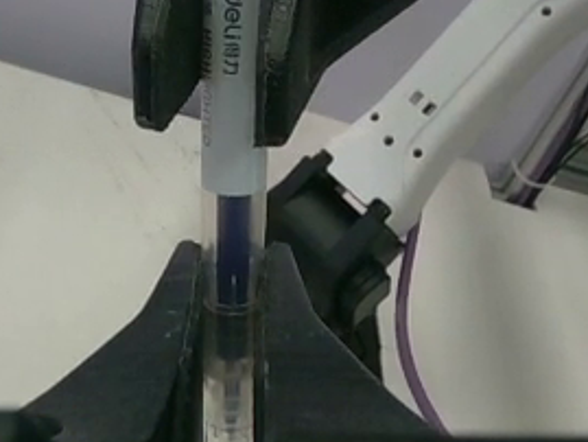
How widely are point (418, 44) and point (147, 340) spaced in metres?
0.707

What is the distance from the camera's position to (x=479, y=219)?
0.804m

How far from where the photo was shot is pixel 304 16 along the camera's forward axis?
0.115 m

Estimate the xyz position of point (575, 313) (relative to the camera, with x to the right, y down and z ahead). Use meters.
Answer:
(0.245, 0.080, 0.751)

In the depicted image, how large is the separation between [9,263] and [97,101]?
21.2 cm

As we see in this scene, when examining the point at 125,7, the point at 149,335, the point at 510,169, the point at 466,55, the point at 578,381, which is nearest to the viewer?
the point at 149,335

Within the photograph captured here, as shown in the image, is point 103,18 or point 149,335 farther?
point 103,18

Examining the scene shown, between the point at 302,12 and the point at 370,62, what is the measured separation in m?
0.692

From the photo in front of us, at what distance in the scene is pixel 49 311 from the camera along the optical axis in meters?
0.555

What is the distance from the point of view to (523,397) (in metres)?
0.651

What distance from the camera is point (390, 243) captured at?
49.2cm

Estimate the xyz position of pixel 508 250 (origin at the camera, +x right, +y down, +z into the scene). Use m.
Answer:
(0.195, 0.026, 0.784)

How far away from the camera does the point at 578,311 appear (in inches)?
29.69

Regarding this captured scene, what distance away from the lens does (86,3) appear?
746 mm

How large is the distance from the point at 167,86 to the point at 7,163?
57.0cm

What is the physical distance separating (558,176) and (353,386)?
0.888m

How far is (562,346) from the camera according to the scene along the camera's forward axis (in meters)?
0.712

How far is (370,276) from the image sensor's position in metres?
0.491

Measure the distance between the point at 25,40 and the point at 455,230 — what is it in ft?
1.412

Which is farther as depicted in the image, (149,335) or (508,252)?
(508,252)

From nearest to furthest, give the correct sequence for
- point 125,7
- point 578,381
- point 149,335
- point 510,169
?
point 149,335 → point 578,381 → point 125,7 → point 510,169

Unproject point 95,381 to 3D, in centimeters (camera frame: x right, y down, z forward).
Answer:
(-2.1, 1.7, 8.9)
